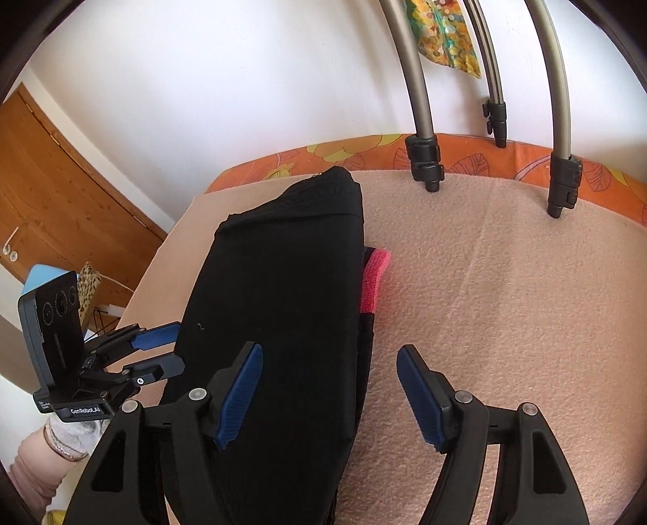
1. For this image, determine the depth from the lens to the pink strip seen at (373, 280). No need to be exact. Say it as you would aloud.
seventeen centimetres
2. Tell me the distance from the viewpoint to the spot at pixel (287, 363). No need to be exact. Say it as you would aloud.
fifteen centimetres
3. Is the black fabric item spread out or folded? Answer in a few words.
It is folded
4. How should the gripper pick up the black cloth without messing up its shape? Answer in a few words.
Pinch all the layers together
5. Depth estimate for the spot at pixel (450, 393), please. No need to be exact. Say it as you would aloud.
seven centimetres
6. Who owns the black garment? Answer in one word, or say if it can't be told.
Unknown
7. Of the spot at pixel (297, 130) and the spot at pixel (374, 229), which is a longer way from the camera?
the spot at pixel (297, 130)
